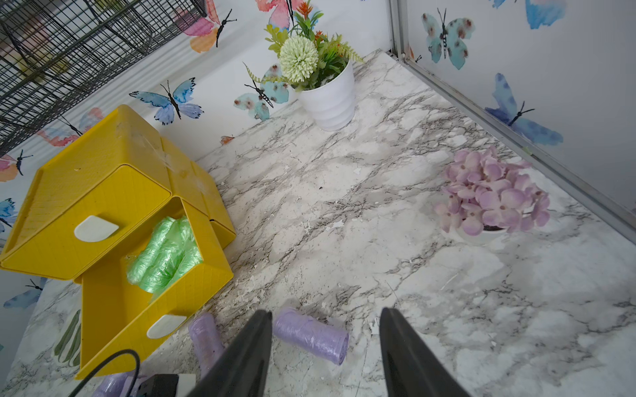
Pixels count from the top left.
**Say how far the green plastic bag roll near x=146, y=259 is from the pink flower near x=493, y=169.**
0.473 meters

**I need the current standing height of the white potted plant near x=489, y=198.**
0.109 meters

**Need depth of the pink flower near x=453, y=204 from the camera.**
0.254 meters

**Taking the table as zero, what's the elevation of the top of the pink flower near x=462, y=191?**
0.102 meters

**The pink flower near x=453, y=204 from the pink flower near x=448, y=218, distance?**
0.017 meters

